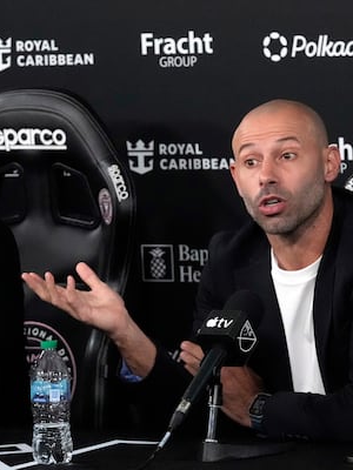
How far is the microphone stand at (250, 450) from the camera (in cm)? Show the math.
Edge pixels: (201, 445), (290, 445)
Actual size across the view ~ 16.5 cm
Size in the image = 290 - 201 = 89 px
Focal length ~ 2660 px
Depth = focal length * actual size / size in the image = 2660 * 16.5 / 89 = 493.1 cm
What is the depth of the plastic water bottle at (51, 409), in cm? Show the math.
Edge pixels: (49, 339), (53, 464)
Actual size across the view ~ 25.7 cm
Size in the image = sqrt((53 - 49)**2 + (464 - 339)**2) = 125 px
Depth = focal length * actual size / size in the image = 2660 * 25.7 / 125 = 546.9 cm
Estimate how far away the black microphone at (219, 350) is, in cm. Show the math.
Edge pixels: (254, 294), (160, 448)
Actual size across the view ~ 32.2 cm
Size in the image = sqrt((254 - 160)**2 + (448 - 294)**2) = 180 px
Depth = focal length * actual size / size in the image = 2660 * 32.2 / 180 = 475.8 cm
